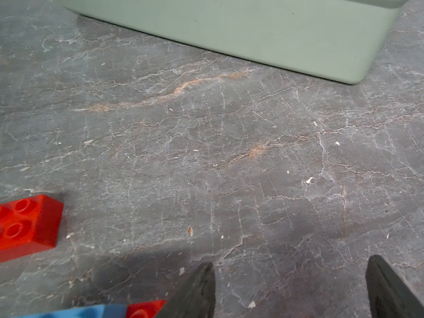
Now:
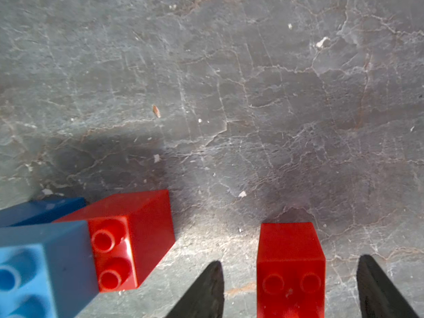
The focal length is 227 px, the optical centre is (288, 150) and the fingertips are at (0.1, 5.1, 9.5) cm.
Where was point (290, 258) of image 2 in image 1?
out of view
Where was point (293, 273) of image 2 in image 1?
out of view
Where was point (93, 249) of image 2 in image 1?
out of view
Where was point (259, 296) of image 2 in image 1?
out of view
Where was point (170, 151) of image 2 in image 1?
[194, 264]
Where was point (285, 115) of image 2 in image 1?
[287, 230]
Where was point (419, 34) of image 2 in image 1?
[372, 172]
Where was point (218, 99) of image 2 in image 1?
[238, 220]
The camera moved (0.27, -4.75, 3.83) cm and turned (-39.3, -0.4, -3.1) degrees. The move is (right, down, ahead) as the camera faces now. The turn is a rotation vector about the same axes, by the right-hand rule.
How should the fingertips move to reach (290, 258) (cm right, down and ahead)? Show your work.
Match in image 1: out of view, so can't triangulate
Depth by eye ≈ 10.0 cm
Right of the camera ≈ 0.1 cm
Down from the camera ≈ 4.4 cm
From the fingertips = (right, down, depth) - fingertips = (0.1, 4.4, 10.0) - (0.1, 5.1, 9.5) = (0.0, -0.7, 0.5) cm
If I closed now, would that point be between the fingertips? maybe
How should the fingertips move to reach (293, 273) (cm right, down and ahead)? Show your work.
Match in image 1: out of view, so can't triangulate
Depth by eye ≈ 9.8 cm
Right of the camera ≈ 0.2 cm
Down from the camera ≈ 5.0 cm
From the fingertips = (right, down, depth) - fingertips = (0.2, 5.0, 9.8) - (0.1, 5.1, 9.5) = (0.1, -0.1, 0.3) cm
If I closed now, would that point be between the fingertips? yes
